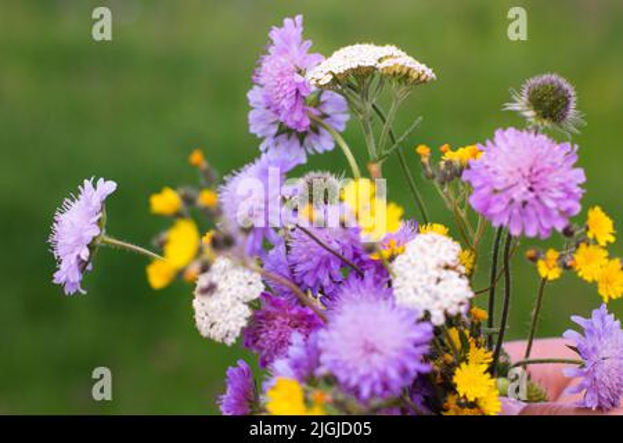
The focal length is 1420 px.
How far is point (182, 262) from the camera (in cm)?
37.3
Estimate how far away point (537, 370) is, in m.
0.547
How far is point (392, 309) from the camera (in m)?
0.399
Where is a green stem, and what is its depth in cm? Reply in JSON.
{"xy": [506, 302], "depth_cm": 44.0}
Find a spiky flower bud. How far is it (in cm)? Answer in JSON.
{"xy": [547, 103], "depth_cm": 44.3}
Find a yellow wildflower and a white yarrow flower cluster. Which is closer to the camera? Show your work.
Yellow wildflower: at (291, 399), depth ≈ 38.5 cm
White yarrow flower cluster: at (367, 64), depth ≈ 44.1 cm
Comparison: 38.5 < 44.1
Closer to the camera: yellow wildflower
